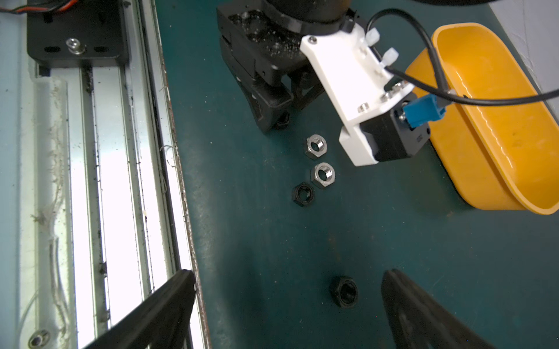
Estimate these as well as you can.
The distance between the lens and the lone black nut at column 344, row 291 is 0.194 meters.
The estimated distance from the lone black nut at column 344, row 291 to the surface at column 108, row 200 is 0.226 meters.
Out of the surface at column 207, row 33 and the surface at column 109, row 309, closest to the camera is the surface at column 109, row 309.
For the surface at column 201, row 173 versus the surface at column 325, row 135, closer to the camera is the surface at column 201, row 173.
